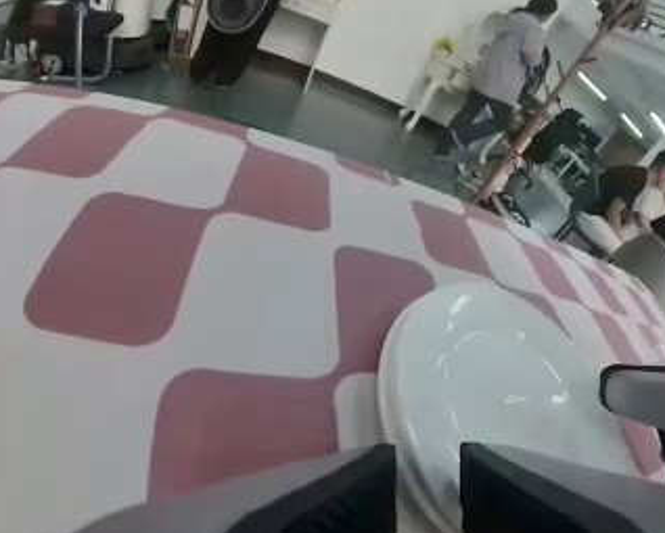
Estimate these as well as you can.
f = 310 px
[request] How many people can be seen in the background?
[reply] Two people can be seen.
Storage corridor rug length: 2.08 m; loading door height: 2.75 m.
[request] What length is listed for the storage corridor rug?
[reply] The storage corridor rug is listed as 2.08 m long.
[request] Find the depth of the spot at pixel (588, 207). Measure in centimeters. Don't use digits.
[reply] One hundred sixty-seven centimetres
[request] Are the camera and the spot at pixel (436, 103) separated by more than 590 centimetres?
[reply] No
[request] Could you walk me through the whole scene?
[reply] A tilted view looks across a table covered in a pink and white checkered cloth, with shiny white plates near the dark-tipped gripper. Behind the table is a room with a dark floor, white furniture and assorted equipment. One person is standing in the background, and another is off to the right.
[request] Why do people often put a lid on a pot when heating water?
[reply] A lid traps heat and steam, so the water boils faster.
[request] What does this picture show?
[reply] It shows a gripper close to white plates on a checkered tablecloth, with people and equipment in the room behind.
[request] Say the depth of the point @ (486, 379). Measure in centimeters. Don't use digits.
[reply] Fifteen centimetres
